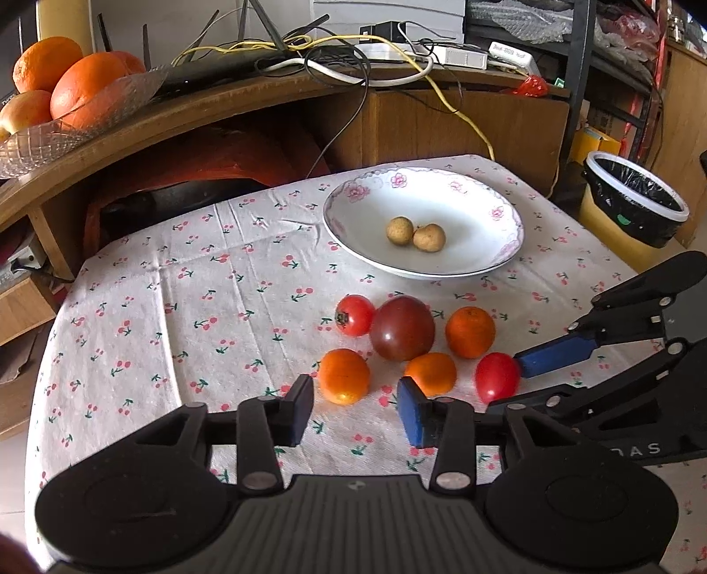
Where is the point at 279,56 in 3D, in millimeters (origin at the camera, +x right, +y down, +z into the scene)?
(-102, -338, 340)

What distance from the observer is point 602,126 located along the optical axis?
0.850 metres

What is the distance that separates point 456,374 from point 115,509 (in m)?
0.183

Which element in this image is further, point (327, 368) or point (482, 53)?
point (482, 53)

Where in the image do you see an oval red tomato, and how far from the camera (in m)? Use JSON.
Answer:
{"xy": [497, 377], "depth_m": 0.175}

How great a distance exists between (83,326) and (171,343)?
11.1cm

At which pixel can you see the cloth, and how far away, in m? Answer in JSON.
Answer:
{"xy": [176, 309], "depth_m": 0.242}

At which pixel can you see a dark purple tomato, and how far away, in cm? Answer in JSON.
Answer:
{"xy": [402, 328], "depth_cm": 19.2}

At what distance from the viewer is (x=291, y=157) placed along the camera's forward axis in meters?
0.465

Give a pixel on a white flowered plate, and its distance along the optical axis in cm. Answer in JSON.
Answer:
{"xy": [481, 198], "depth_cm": 31.3}

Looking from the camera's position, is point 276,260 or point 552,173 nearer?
point 276,260

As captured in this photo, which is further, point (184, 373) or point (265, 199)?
point (265, 199)

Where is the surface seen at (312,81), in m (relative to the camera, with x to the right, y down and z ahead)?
(-0.045, -0.234, 0.281)

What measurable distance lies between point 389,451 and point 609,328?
5.57 inches

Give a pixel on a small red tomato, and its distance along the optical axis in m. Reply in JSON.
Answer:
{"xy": [355, 314], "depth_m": 0.214}

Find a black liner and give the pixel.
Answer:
(631, 208)

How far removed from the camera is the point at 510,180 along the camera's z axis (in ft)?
1.272

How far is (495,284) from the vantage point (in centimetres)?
26.2

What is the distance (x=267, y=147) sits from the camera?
39.6 centimetres

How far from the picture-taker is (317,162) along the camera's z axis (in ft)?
1.542

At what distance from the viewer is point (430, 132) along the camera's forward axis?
39.4cm

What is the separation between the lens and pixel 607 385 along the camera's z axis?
102 mm

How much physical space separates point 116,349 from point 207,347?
0.085m
